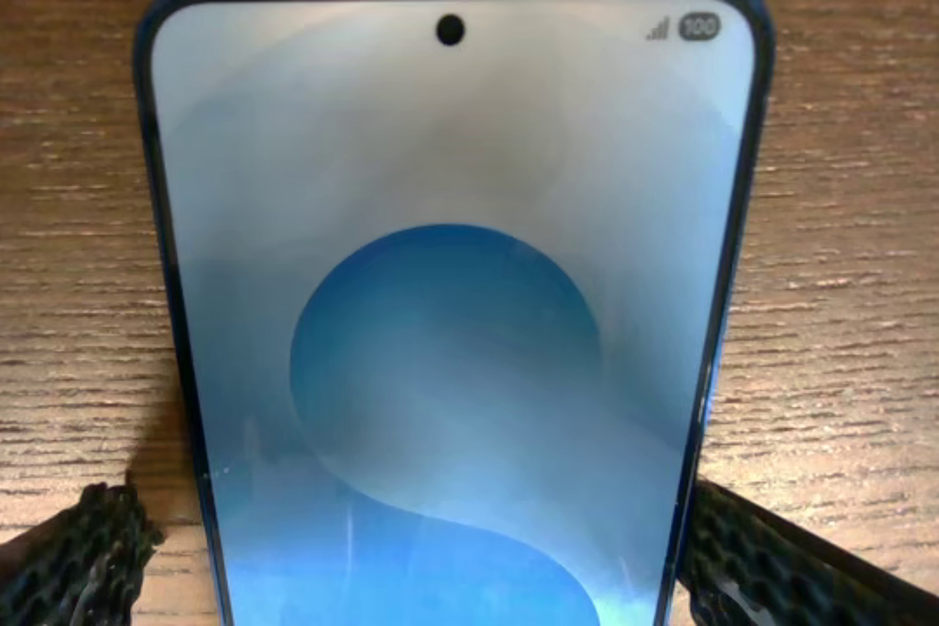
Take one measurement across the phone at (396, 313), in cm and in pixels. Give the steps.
True size ~ 7.9 cm
Opposite edges: (173, 313), (724, 313)
Apparent size = 724 - 173 = 551 px
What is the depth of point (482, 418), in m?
0.08
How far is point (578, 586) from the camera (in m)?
0.10
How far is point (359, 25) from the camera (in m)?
0.07
